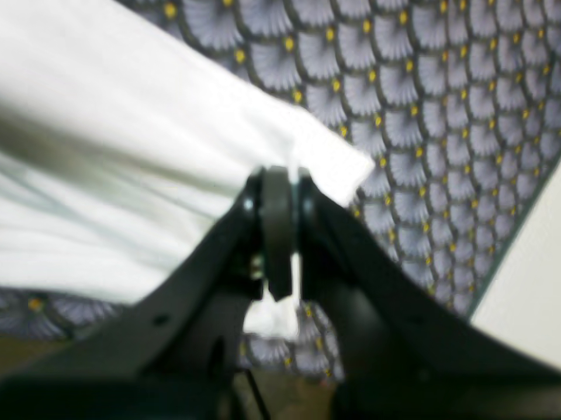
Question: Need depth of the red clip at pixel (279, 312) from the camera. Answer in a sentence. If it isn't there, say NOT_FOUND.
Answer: NOT_FOUND

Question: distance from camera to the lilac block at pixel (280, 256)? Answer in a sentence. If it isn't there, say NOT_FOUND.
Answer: NOT_FOUND

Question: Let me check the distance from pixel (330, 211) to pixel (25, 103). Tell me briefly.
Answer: roughly 5.3 inches

